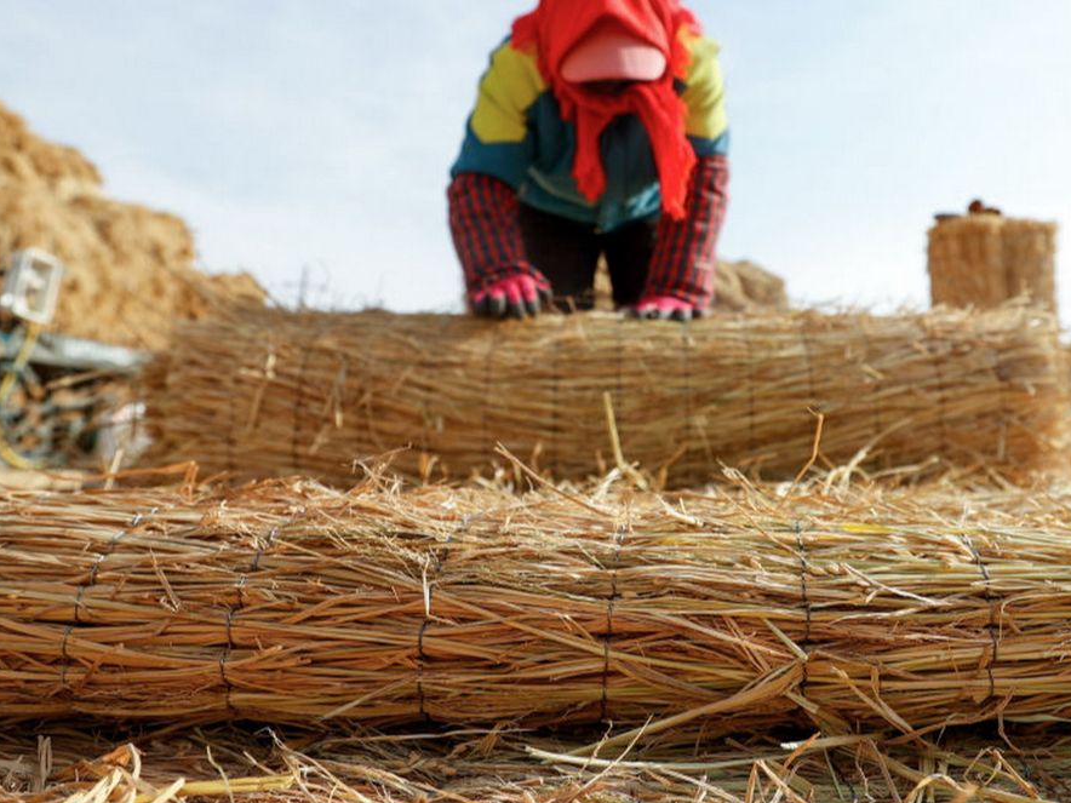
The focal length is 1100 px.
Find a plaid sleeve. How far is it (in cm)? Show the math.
Location: (693, 239)
Edge pixels: (673, 296), (717, 155)
Span in pixels = sqrt((717 - 673)^2 + (296 - 155)^2) = 148 px
Actual span ≈ 31.2 cm
Depth = focal length * actual span / span in pixels = 1100 * 31.2 / 148 = 231.9 cm
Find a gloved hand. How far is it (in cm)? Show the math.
Location: (511, 297)
Edge pixels: (470, 304), (551, 292)
Span in pixels = sqrt((551 - 470)^2 + (304 - 292)^2) = 82 px
Actual span ≈ 15.9 cm
Depth = focal length * actual span / span in pixels = 1100 * 15.9 / 82 = 213.3 cm
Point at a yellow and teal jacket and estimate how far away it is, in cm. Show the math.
Location: (549, 141)
Edge pixels: (463, 147), (727, 130)
Span in pixels = sqrt((727 - 463)^2 + (147 - 130)^2) = 265 px
Actual span ≈ 55.5 cm
Depth = focal length * actual span / span in pixels = 1100 * 55.5 / 265 = 230.4 cm
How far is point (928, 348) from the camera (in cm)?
203.0
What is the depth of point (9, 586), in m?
1.27
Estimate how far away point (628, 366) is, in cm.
199.2
